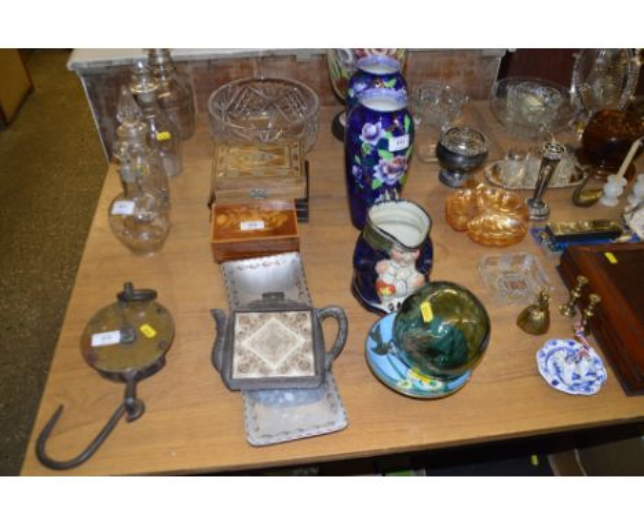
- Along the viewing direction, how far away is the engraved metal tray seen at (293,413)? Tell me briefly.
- Somewhere near 103.2 centimeters.
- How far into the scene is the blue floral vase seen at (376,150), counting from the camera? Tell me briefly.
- Approximately 117.1 centimeters.
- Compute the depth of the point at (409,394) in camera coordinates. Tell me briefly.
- 103.5 centimeters or so.
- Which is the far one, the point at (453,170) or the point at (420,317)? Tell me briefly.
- The point at (453,170) sits farther back.
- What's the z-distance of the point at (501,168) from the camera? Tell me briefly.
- It's roughly 140.7 centimeters from the lens.
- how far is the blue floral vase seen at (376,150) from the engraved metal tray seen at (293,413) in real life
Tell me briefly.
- Approximately 43.3 centimeters.
